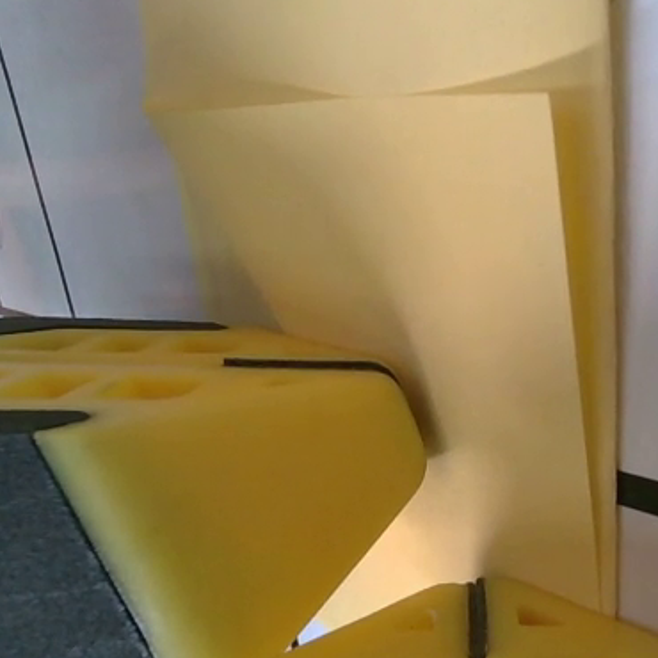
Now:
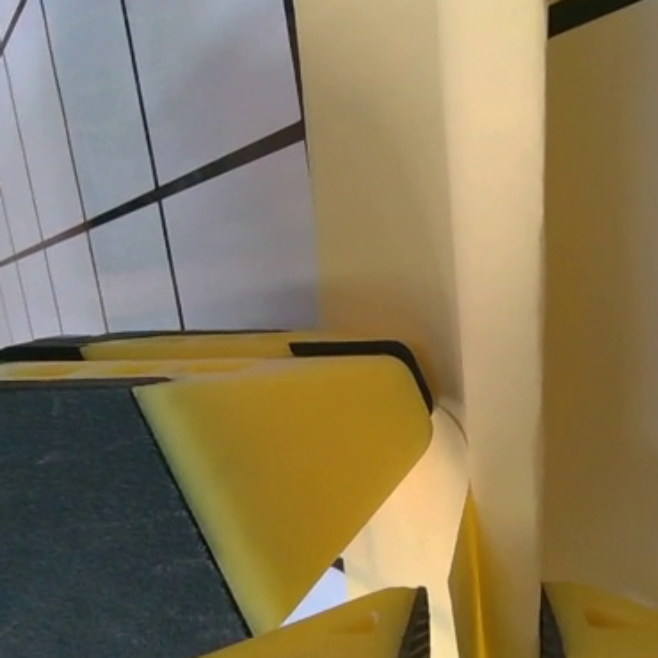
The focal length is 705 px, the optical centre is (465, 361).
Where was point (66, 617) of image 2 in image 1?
moved
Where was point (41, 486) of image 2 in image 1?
moved
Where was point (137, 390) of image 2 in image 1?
moved
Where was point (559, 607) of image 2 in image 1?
on the gripper
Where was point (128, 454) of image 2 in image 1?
moved
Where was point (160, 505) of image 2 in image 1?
moved
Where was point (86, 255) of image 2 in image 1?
out of view
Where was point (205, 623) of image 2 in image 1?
moved
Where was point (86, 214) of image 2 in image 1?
out of view
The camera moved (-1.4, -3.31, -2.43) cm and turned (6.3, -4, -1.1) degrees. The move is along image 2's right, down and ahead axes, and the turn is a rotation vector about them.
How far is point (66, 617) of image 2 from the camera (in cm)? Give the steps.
Same point in image 1: it moved, so can't triangulate
Estimated depth ≈ 8.6 cm
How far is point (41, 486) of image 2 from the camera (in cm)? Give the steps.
Same point in image 1: it moved, so can't triangulate
Estimated depth ≈ 8.4 cm
